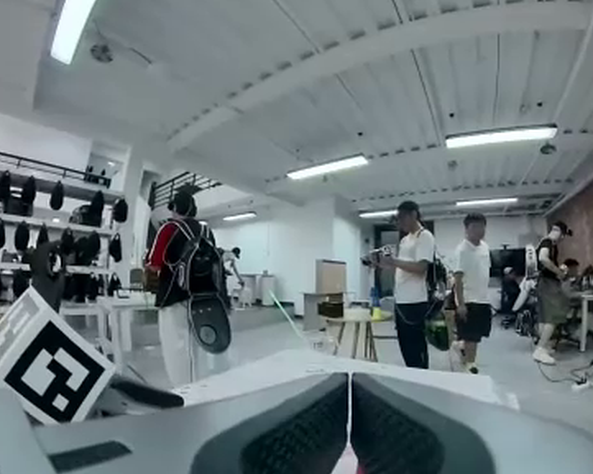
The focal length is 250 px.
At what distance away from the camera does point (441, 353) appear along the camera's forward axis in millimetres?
2654

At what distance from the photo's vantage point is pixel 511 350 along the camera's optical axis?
2323mm

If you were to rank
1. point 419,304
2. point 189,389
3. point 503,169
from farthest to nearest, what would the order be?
point 503,169, point 419,304, point 189,389

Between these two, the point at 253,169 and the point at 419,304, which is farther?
the point at 253,169

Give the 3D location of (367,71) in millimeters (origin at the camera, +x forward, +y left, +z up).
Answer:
(2014, -591, 1558)

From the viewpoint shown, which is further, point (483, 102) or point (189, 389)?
point (483, 102)

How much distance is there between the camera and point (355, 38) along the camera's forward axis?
5.540 ft

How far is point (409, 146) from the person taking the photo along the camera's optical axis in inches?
126.83

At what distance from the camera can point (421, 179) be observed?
423.2cm

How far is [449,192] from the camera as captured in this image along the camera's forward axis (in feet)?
14.636

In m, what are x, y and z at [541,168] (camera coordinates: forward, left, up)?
(2.917, -4.103, 1.291)

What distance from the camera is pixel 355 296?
514.8 centimetres

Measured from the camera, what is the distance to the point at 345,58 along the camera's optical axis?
175.0 cm

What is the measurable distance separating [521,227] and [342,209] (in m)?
3.926

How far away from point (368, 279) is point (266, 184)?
3.075 meters

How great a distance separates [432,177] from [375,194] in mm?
1312

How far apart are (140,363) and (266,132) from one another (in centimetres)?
322.6

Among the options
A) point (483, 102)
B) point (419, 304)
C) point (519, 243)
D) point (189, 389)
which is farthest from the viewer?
point (519, 243)

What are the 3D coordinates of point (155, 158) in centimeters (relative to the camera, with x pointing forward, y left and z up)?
(331.0, 199.0, 109.0)

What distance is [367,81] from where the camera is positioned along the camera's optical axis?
214.5cm

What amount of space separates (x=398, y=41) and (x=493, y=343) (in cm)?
393.4

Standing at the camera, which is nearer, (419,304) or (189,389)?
(189,389)

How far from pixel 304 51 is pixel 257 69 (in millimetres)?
504
